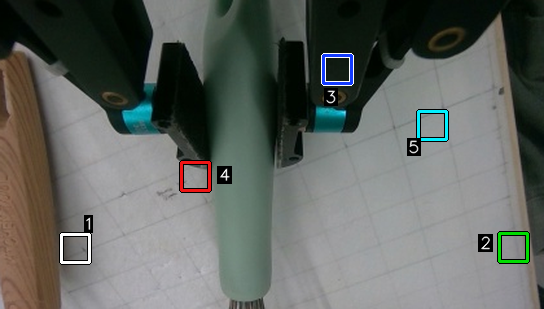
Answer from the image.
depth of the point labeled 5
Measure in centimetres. 13.0
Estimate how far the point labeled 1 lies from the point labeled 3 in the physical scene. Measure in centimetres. 15.9
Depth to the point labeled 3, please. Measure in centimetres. 5.7
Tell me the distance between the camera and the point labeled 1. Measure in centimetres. 14.5
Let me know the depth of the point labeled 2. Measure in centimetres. 15.4
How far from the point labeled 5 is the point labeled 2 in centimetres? 9.0
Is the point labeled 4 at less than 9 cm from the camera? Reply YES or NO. NO
